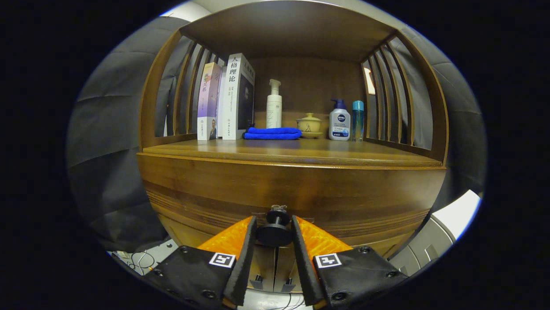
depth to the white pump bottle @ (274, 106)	37.5 cm
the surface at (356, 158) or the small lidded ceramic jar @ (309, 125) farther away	the small lidded ceramic jar @ (309, 125)
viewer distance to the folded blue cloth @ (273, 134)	33.4 cm
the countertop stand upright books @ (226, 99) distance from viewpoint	29.7 cm
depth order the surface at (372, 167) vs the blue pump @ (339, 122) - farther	the blue pump @ (339, 122)
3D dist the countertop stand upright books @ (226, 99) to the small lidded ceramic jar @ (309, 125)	22.7 cm
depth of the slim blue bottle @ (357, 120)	36.3 cm
